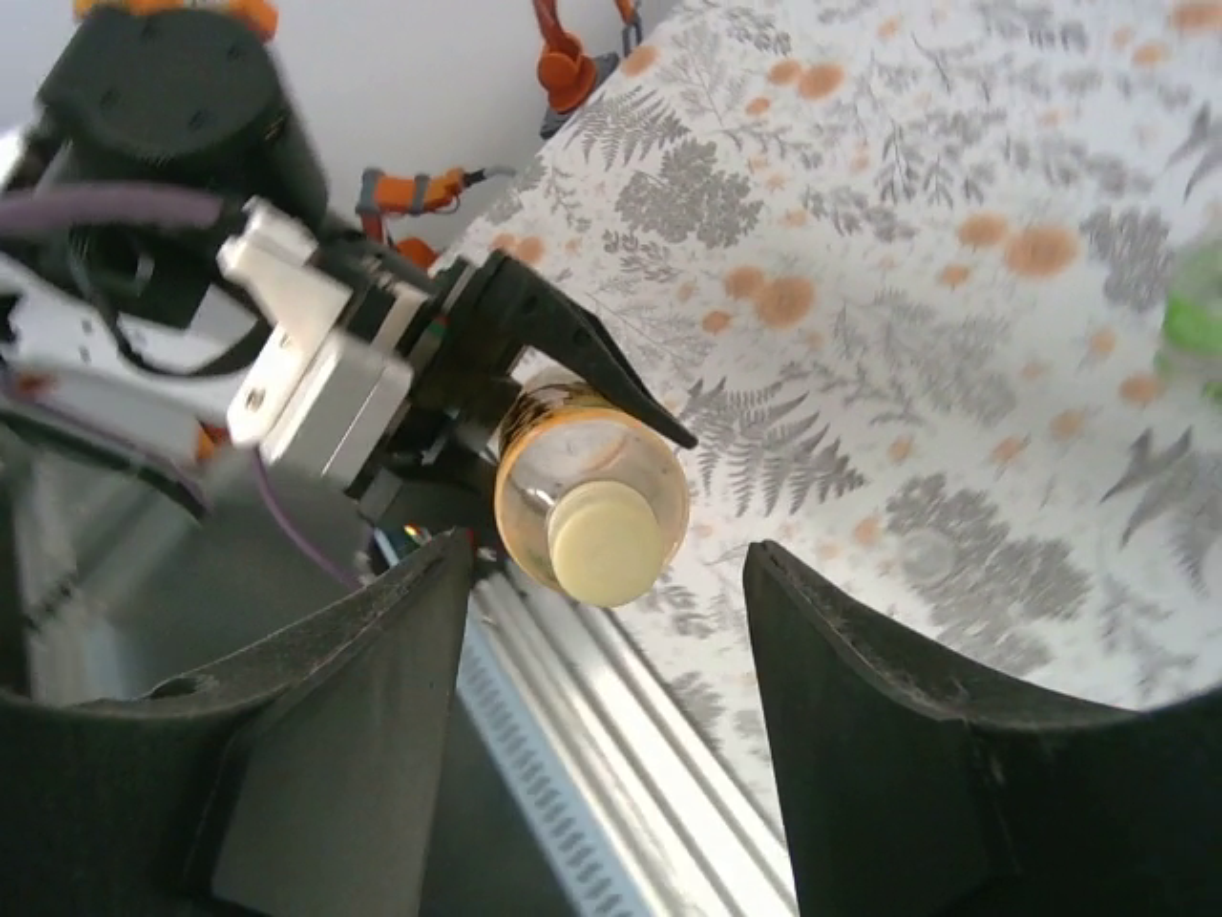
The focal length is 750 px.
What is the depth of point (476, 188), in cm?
85.8
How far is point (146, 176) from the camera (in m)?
0.220
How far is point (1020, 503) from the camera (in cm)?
44.2
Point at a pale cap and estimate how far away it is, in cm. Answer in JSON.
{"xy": [600, 537], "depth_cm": 19.3}
